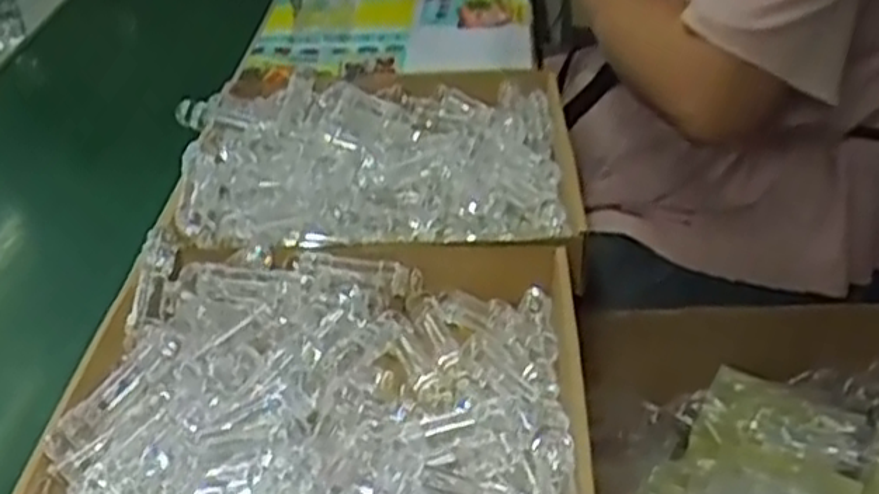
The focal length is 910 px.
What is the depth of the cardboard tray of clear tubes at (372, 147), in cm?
77.7
